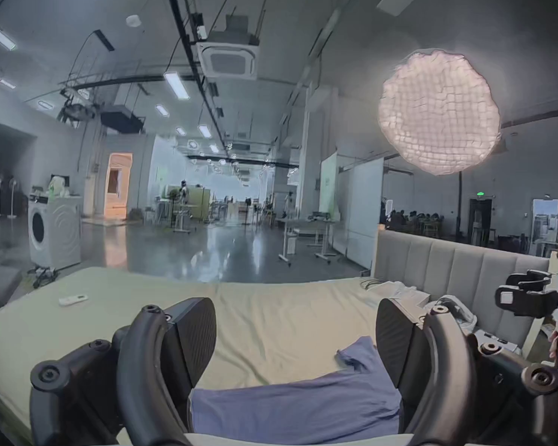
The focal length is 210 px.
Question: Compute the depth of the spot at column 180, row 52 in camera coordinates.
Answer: Roughly 10.8 feet.

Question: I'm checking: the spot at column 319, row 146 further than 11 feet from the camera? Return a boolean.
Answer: True

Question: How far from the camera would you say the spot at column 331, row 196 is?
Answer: Roughly 14.4 feet.

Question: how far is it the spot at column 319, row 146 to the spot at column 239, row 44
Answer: Roughly 13.5 feet.

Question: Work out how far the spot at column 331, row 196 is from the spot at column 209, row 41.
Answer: Roughly 12.2 feet.

